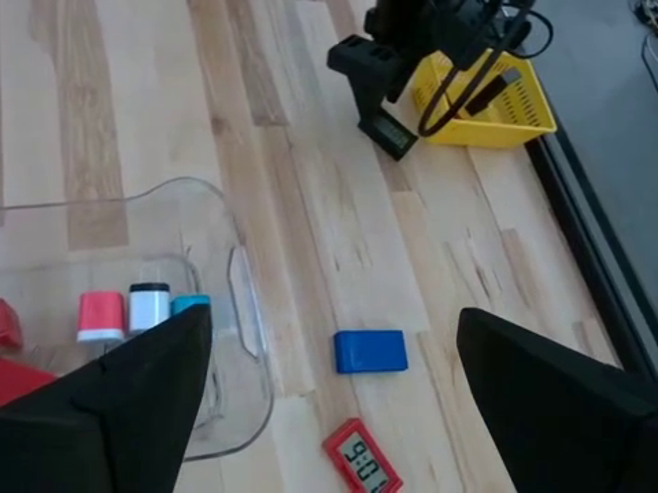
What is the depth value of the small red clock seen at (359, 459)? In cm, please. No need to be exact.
About 35cm.
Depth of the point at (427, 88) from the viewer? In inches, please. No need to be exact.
About 21in.
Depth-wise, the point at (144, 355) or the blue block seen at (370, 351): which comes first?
The point at (144, 355).
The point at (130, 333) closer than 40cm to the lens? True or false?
True.
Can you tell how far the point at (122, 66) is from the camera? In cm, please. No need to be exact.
About 42cm.
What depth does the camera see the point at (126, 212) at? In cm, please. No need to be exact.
About 37cm.
